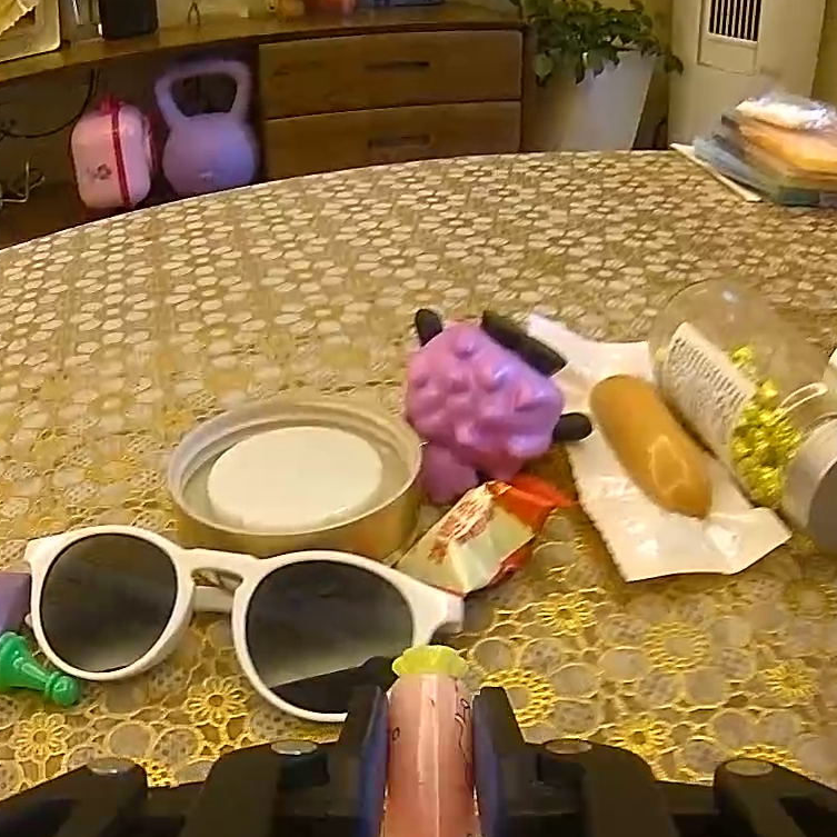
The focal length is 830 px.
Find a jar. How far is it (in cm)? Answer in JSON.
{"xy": [755, 390], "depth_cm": 25.3}
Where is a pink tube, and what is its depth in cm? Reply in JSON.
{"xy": [427, 817], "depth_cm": 12.0}
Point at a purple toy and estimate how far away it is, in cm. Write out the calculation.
Position in the image: (482, 411)
Edges: (407, 418), (558, 357)
Apparent size = √((558 - 407)² + (418 - 357)²) = 163 px
Actual size ≈ 5.3 cm
Distance from the camera = focal length × actual size / apparent size = 830 × 5.3 / 163 = 27.0 cm
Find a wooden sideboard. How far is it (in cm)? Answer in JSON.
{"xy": [402, 85], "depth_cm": 140.7}
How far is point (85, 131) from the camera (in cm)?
132.2
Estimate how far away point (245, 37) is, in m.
1.293
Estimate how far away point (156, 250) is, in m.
0.450
